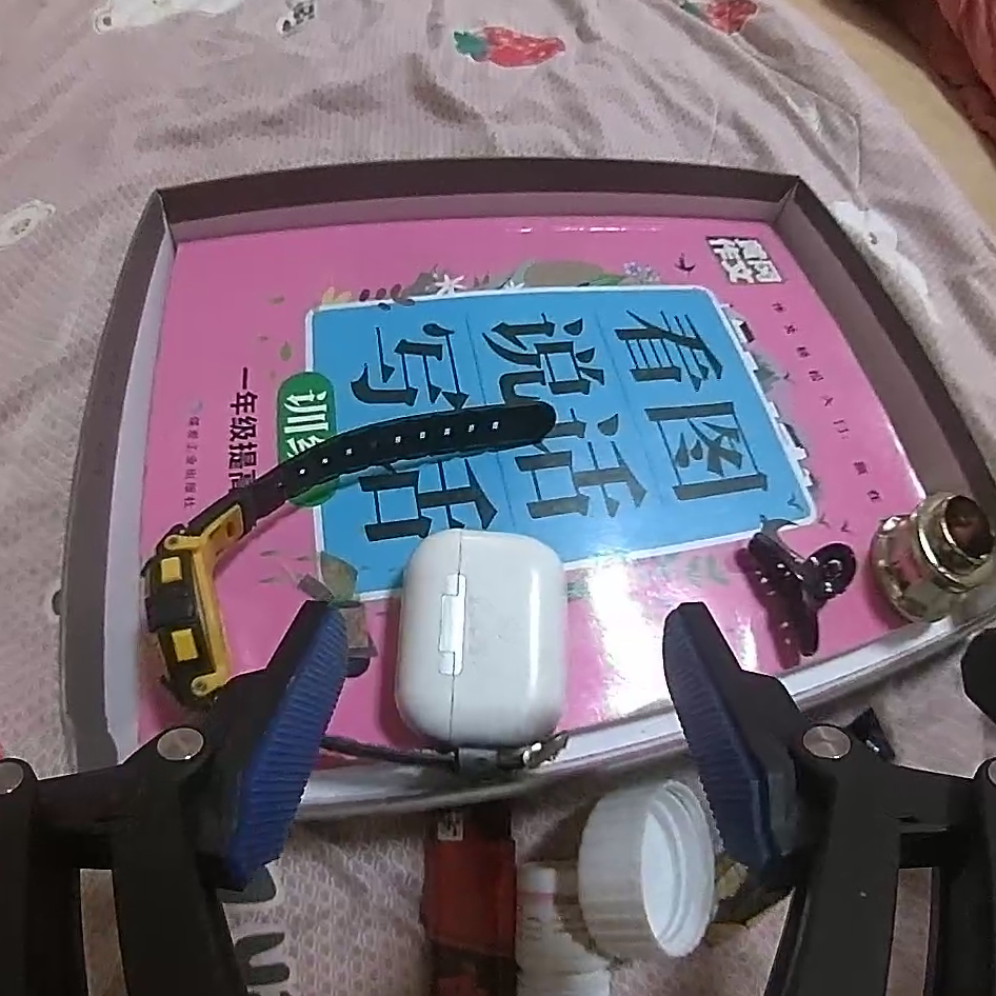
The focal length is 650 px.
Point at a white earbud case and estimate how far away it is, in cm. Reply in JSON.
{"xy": [480, 631], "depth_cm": 15.9}
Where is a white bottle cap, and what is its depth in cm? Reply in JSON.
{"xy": [646, 862], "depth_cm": 12.8}
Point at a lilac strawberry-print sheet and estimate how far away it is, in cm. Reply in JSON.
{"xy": [415, 73], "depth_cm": 32.5}
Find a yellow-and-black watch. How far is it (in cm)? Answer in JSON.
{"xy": [183, 621], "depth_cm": 12.9}
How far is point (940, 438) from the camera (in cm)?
22.3
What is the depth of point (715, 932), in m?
0.150
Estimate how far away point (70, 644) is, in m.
0.132
